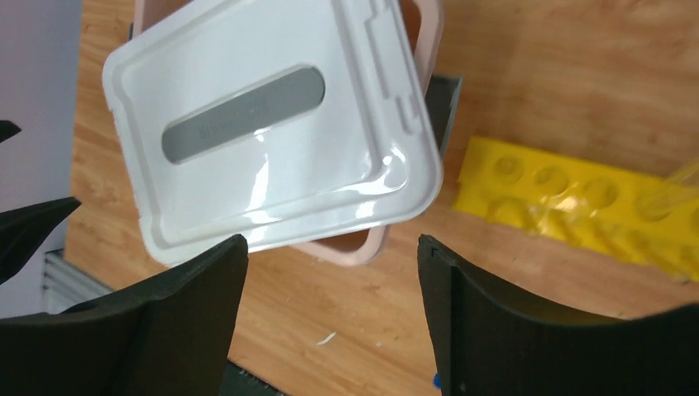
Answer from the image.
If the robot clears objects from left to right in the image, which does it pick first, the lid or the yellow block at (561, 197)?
the lid

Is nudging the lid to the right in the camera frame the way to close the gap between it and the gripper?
yes

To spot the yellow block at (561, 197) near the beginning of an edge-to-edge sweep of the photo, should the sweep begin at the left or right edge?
right

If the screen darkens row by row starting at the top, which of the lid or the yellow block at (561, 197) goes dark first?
the lid

